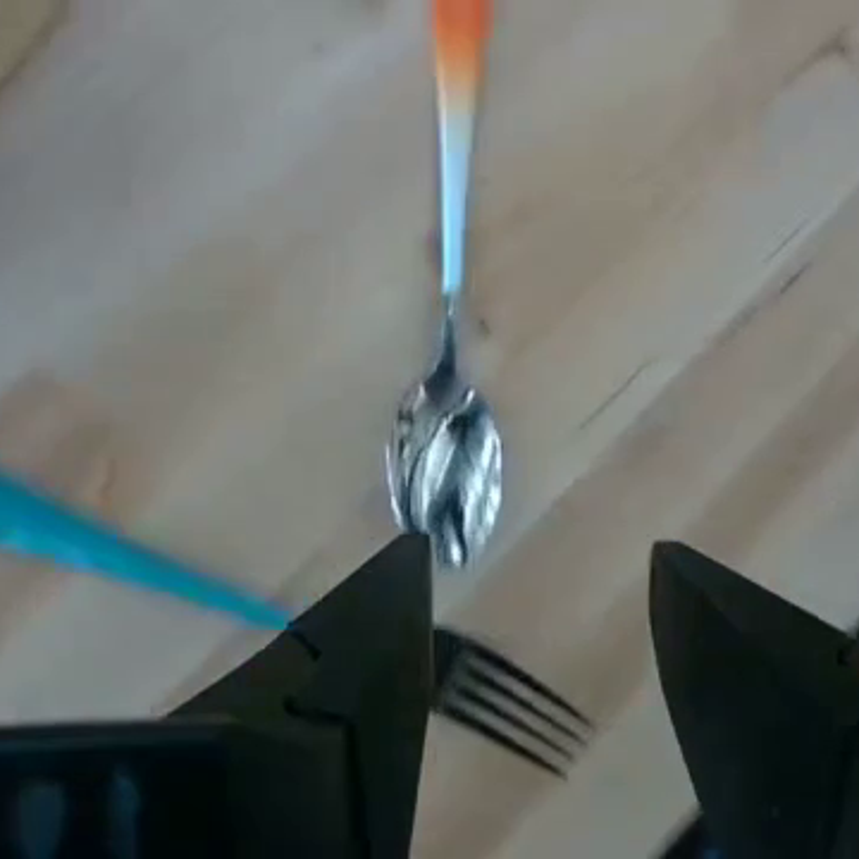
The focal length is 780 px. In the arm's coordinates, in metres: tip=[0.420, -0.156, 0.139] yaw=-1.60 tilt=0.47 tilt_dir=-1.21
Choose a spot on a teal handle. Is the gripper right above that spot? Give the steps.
Teal handle: pixel (46, 535)
Where the gripper would land: (333, 438)
Offset right in the image ≈ -0.073 m
Offset up in the image ≈ -0.021 m
Image right, in the arm's axes = (cos(yaw), sin(yaw)) = (cos(-1.60), sin(-1.60)) = (-0.029, -1.000)
Image up, in the arm's axes = (-sin(yaw), cos(yaw)) = (1.000, -0.029)
Move = offset right · image right + offset up · image up = -0.073 · (-0.029, -1.000) + (-0.021) · (1.000, -0.029) = (-0.019, 0.074) m
Goal = tip + move = (0.420, -0.156) + (-0.019, 0.074) = (0.401, -0.082) m
Distance to move = √((-0.019)² + 0.074²) = 0.076 m
Lined up (within 0.02 m)? 0.076 ≥ 0.02, so no
